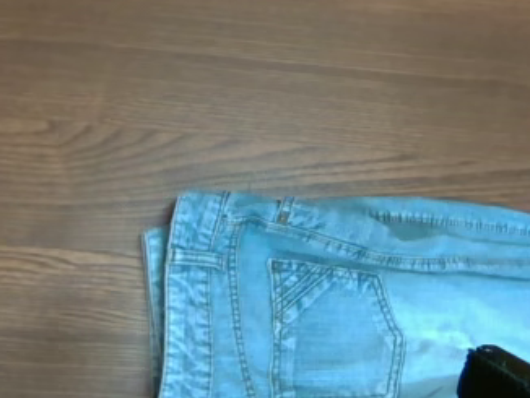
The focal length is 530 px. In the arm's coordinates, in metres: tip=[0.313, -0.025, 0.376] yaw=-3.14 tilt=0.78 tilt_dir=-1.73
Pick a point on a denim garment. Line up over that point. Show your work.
Denim garment: at (329, 299)
Spot straight below the gripper: (142, 352)
Gap right in the picture ≈ 0.164 m
Gap up in the picture ≈ 0.047 m
Picture right, in the arm's axes = (cos(yaw), sin(yaw)) = (cos(-3.14), sin(-3.14)) = (-1.000, -0.002)
Picture up, in the arm's axes = (-sin(yaw), cos(yaw)) = (0.002, -1.000)
Move = gap right · picture right + gap up · picture up = 0.164 · (-1.000, -0.002) + 0.047 · (0.002, -1.000) = (-0.164, -0.047) m
New position = tip + move = (0.313, -0.025) + (-0.164, -0.047) = (0.149, -0.072) m
Length of the move = √((-0.164)² + (-0.047)²) = 0.171 m
Lined up to begin with (within 0.02 m)? 0.171 ≥ 0.02, so no
